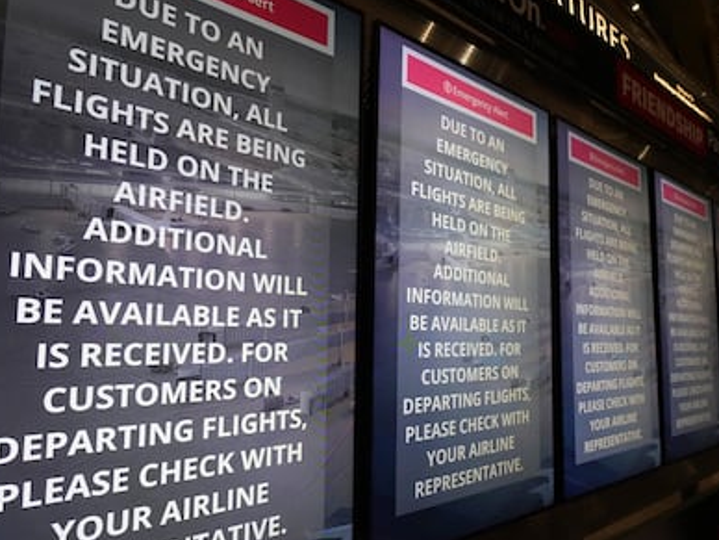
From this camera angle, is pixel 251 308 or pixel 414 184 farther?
pixel 414 184

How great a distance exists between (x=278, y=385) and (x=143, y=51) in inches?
28.3

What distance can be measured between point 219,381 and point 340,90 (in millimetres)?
779

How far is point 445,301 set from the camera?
1780mm

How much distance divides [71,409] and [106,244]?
28 centimetres

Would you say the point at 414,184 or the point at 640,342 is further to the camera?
the point at 640,342

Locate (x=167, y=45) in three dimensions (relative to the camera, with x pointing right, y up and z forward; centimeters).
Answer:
(-37, 44, 119)

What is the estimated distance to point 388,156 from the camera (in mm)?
1644

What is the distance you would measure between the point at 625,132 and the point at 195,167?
250 cm

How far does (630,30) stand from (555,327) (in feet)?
5.91

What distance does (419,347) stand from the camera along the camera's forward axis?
1685mm

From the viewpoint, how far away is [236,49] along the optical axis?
131 centimetres

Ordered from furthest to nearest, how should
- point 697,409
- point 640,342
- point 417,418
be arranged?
point 697,409 → point 640,342 → point 417,418

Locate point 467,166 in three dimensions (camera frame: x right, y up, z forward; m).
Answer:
(0.33, 0.32, 1.92)

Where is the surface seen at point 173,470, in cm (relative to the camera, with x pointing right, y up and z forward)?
(-34, -37, 112)

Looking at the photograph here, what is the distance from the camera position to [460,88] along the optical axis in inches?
76.1

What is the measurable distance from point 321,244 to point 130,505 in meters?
0.69

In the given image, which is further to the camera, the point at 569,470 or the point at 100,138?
the point at 569,470

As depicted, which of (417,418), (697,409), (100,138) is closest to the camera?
(100,138)

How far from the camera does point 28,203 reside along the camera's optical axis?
3.21ft

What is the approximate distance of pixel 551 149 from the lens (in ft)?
7.71

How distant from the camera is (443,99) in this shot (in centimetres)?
186

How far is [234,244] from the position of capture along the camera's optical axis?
4.10 feet
